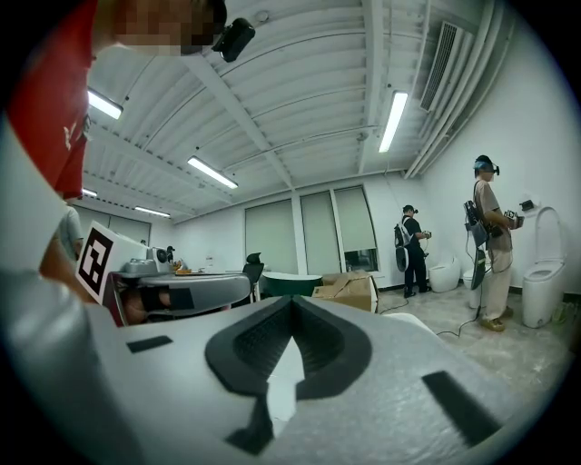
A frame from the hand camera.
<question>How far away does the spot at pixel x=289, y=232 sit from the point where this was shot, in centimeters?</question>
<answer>Roughly 360.0 cm from the viewpoint.</answer>
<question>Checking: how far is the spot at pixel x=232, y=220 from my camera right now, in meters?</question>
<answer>It's roughly 4.114 m from the lens.</answer>
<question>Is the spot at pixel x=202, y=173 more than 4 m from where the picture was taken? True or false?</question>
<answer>false</answer>
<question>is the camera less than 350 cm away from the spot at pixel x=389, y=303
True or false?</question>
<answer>true</answer>
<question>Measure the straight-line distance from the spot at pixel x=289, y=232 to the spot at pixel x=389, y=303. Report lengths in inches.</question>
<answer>Somewhere around 107.8 in.</answer>
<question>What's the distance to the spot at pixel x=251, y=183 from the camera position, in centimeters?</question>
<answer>Maybe 348.7 cm.</answer>
